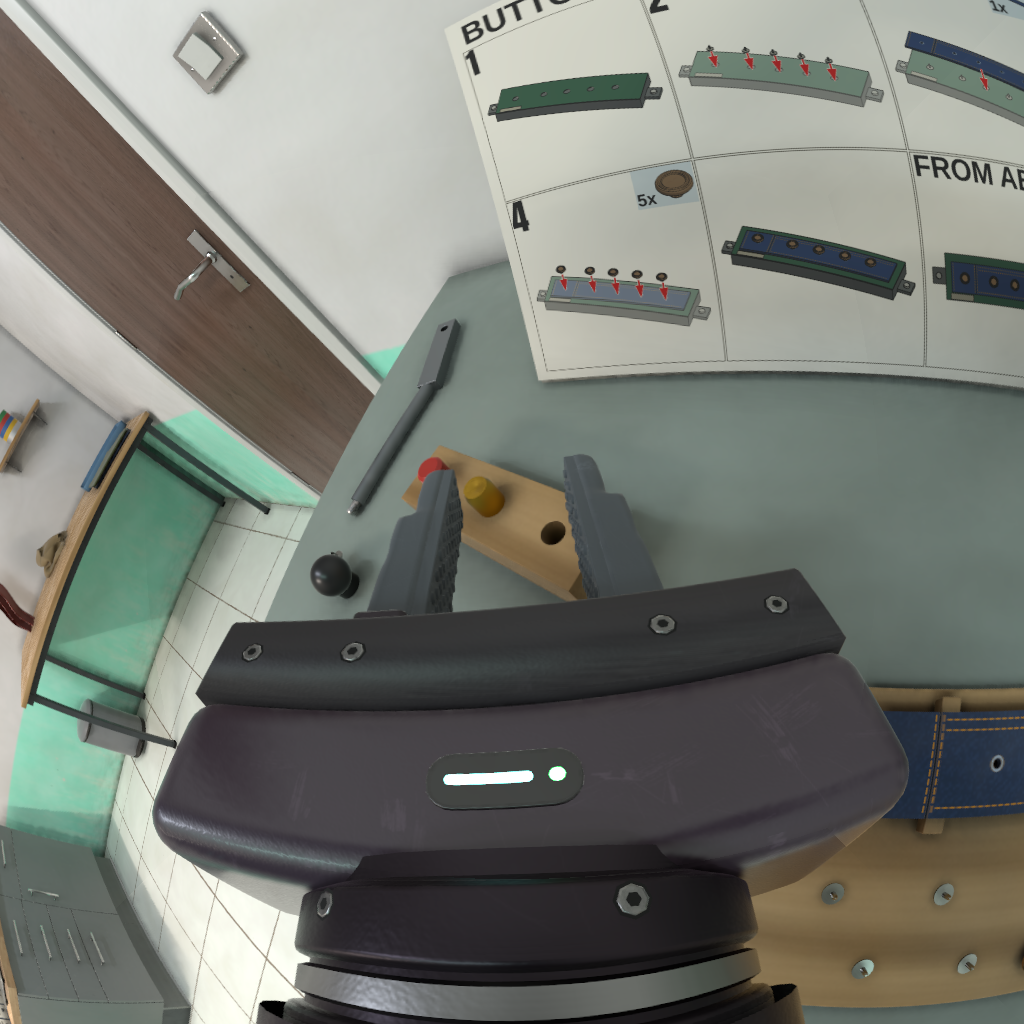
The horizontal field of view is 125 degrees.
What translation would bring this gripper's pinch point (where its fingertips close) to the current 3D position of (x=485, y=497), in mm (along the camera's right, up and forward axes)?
(-14, -1, 79)

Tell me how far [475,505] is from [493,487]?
0.53 inches

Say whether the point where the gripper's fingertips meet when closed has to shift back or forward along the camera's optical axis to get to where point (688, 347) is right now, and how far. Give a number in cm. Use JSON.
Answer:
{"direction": "forward", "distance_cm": 11.4}

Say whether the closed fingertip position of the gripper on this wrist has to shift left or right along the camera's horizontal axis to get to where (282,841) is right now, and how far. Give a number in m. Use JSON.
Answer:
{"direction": "left", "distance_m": 0.028}

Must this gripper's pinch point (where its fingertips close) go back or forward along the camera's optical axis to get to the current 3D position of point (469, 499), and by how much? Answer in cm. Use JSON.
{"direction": "forward", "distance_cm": 8.0}

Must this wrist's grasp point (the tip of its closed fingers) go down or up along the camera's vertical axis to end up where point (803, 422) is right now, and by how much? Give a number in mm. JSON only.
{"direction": "up", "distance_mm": 44}

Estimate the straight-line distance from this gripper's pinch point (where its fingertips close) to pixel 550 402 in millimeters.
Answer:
193

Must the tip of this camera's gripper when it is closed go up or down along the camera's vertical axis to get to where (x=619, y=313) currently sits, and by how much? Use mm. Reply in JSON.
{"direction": "up", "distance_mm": 125}

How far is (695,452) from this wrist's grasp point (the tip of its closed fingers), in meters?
0.149

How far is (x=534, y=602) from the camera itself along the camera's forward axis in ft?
0.867

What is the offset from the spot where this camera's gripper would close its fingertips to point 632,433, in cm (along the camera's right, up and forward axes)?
(7.7, 4.2, 12.7)

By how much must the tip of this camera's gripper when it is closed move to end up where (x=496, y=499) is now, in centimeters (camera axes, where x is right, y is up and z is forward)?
(-0.8, -0.2, 8.4)

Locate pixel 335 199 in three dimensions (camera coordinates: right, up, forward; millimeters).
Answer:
(-223, 395, 470)

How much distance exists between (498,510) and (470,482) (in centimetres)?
2.1

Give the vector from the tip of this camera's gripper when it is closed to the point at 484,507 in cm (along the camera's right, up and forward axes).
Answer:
(-1.4, -0.6, 8.3)

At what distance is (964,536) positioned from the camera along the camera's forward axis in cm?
15.8

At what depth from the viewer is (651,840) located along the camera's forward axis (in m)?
0.041

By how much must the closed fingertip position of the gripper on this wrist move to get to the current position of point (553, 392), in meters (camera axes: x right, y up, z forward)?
(0.031, 0.081, 0.180)

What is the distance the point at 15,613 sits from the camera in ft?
4.051

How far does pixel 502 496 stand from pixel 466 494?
0.067ft
